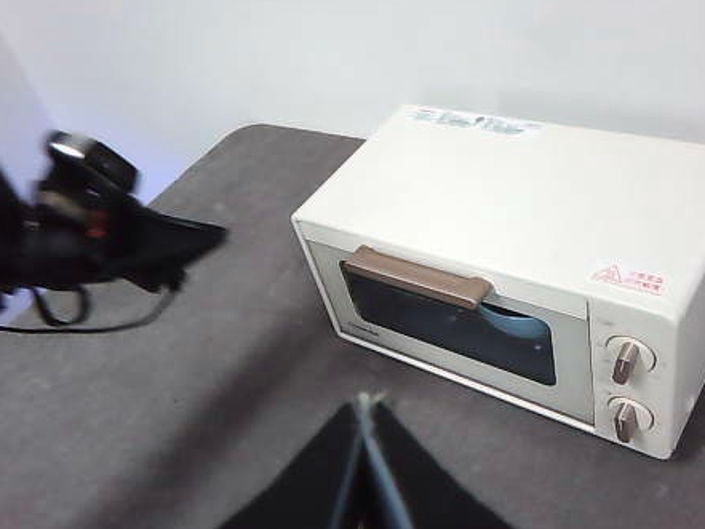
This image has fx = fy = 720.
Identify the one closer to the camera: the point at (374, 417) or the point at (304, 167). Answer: the point at (374, 417)
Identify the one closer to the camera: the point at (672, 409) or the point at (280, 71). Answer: the point at (672, 409)
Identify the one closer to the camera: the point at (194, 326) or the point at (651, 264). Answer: the point at (651, 264)
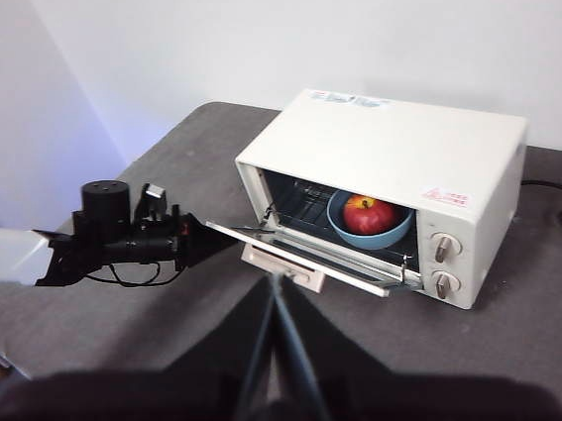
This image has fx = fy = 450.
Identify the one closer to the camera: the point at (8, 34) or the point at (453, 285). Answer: the point at (453, 285)
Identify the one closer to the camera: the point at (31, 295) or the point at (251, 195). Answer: the point at (251, 195)
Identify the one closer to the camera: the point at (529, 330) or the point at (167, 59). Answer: the point at (529, 330)
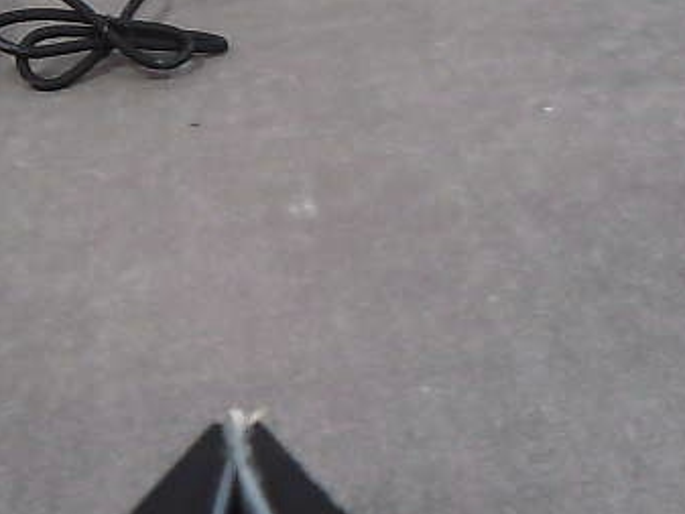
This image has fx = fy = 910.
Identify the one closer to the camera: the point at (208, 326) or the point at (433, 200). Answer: the point at (208, 326)
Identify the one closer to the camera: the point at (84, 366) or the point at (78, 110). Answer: the point at (84, 366)
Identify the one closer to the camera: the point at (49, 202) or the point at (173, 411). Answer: the point at (173, 411)
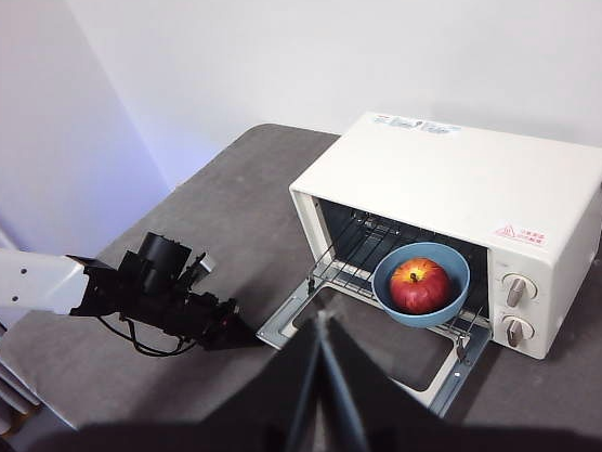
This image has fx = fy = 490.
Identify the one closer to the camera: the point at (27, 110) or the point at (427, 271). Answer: the point at (427, 271)
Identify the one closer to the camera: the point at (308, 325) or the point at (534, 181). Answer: the point at (308, 325)
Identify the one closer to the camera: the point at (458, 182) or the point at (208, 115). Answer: the point at (458, 182)
